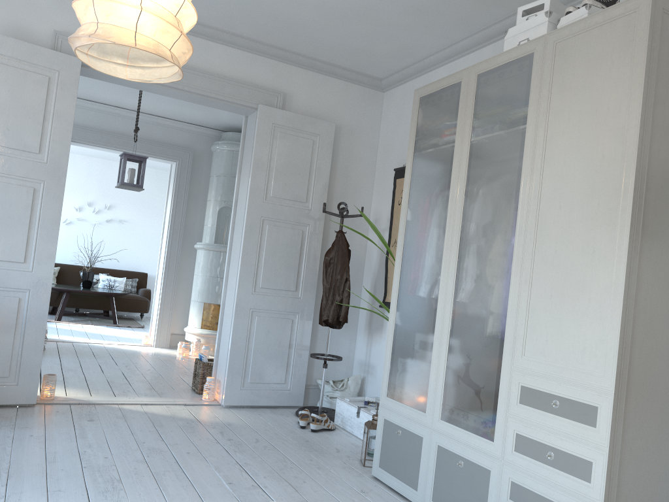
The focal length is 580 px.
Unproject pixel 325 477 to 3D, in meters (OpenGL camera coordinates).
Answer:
(-0.05, -1.16, -3.10)

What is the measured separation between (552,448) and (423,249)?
141 inches

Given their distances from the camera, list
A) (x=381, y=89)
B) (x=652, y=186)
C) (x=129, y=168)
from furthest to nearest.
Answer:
(x=129, y=168) → (x=381, y=89) → (x=652, y=186)

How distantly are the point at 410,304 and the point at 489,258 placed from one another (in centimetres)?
114

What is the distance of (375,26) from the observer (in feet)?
13.0

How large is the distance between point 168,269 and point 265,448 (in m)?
4.16

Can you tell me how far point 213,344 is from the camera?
688 cm

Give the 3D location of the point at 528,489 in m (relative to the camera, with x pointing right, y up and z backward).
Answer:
(0.75, -0.88, -2.23)

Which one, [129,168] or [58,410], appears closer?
[58,410]

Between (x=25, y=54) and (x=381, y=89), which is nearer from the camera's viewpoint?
(x=25, y=54)

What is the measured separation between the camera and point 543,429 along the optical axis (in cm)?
219

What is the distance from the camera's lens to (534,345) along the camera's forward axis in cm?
229

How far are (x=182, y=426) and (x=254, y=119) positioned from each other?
93.2 inches

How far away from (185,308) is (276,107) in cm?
360

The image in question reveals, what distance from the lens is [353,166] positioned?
4962 mm

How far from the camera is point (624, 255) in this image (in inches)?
78.1

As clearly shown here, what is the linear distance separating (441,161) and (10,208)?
12.8 ft

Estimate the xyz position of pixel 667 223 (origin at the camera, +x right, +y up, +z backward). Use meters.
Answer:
(1.19, 0.14, -2.07)

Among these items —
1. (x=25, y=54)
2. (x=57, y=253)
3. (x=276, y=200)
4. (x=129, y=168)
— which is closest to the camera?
(x=25, y=54)

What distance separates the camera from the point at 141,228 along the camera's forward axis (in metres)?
10.9

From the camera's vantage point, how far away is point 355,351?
499 centimetres

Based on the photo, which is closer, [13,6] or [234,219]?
[13,6]

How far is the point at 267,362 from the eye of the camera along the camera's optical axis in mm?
4547
